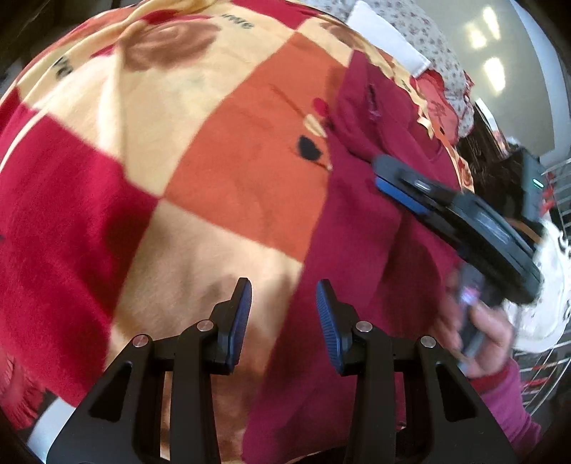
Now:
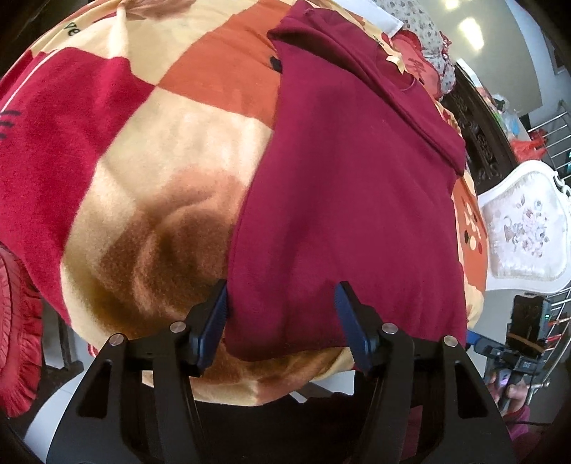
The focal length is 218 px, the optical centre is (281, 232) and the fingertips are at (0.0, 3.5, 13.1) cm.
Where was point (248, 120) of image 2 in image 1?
[268, 251]
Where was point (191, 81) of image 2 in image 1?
[203, 187]
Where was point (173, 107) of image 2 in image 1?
[183, 234]
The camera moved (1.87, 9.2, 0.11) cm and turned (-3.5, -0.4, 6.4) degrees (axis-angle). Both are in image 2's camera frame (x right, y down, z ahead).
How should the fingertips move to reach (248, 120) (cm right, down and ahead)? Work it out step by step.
In image 1: (268, 251)
Lens distortion: too large to triangulate
Estimated depth ~ 15.5 cm
Right of the camera ~ -2.7 cm
Down from the camera ~ -8.9 cm
Offset = (right, down, depth) - fingertips = (-2.7, -8.9, 15.5) - (0.0, 3.5, 13.1) = (-2.7, -12.4, 2.4) cm
If I closed now, would that point be between the fingertips? no
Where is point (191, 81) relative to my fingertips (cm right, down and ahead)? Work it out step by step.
In image 1: (203, 187)
Lens distortion: too large to triangulate
Estimated depth ~ 13.5 cm
Right of the camera ~ -7.4 cm
Down from the camera ~ -12.3 cm
Offset = (right, down, depth) - fingertips = (-7.4, -12.3, 13.5) - (0.0, 3.5, 13.1) = (-7.4, -15.8, 0.4) cm
If I closed now, would that point be between the fingertips? no
